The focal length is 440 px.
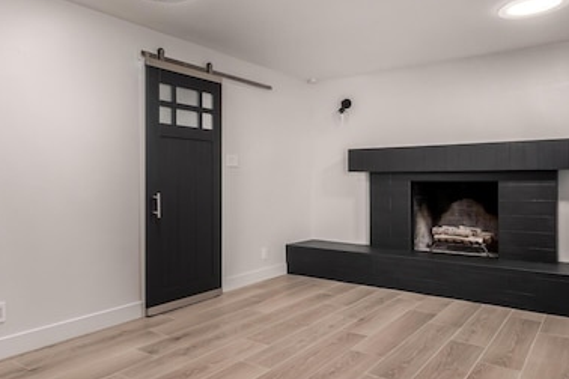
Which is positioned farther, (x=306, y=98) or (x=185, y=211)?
(x=306, y=98)

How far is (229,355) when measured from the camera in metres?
2.75

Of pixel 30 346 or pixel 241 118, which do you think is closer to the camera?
pixel 30 346

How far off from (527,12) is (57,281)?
13.1 feet

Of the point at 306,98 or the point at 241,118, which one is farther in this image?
the point at 306,98

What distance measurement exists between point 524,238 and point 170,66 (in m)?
3.66

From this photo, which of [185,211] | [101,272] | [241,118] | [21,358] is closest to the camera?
[21,358]

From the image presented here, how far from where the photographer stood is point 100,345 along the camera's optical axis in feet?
9.48

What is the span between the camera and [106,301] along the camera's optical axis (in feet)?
10.7

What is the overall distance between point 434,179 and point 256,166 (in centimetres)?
191

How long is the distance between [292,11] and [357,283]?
286 cm

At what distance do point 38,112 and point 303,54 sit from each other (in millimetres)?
2647

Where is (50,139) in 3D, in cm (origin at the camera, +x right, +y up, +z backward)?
(-163, 35, -289)

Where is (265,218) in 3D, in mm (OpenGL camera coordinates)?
(-236, -334, -4990)

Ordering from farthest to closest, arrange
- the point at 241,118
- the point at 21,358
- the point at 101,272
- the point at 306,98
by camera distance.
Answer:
the point at 306,98 > the point at 241,118 > the point at 101,272 > the point at 21,358

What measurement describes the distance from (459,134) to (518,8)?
163 centimetres

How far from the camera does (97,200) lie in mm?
3188

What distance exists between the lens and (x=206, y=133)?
4085mm

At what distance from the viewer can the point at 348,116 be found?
5474 millimetres

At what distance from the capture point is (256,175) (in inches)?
191

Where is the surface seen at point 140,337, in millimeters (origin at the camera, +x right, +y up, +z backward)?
(-1040, -1062, -3055)

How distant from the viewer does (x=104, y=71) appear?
3.23m

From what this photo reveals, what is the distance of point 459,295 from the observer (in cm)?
423
